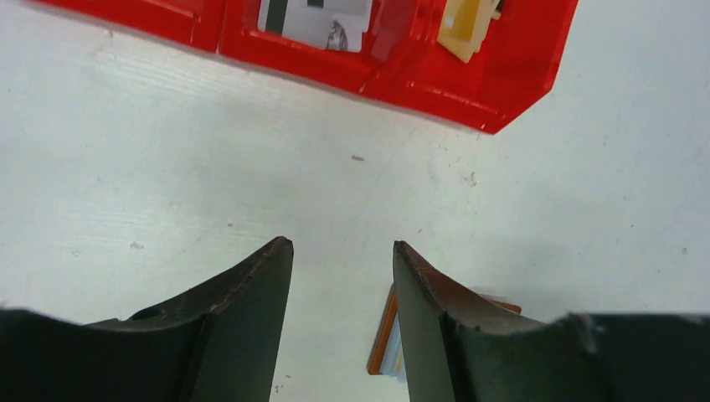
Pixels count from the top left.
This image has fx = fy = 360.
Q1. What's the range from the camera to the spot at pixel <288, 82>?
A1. 29.1cm.

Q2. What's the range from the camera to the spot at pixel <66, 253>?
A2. 27.0cm.

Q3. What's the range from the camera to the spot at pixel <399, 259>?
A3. 12.3cm.

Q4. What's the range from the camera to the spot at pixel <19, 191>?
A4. 25.1cm.

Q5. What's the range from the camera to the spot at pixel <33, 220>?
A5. 25.8cm.

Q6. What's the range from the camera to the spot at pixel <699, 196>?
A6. 50.0cm.

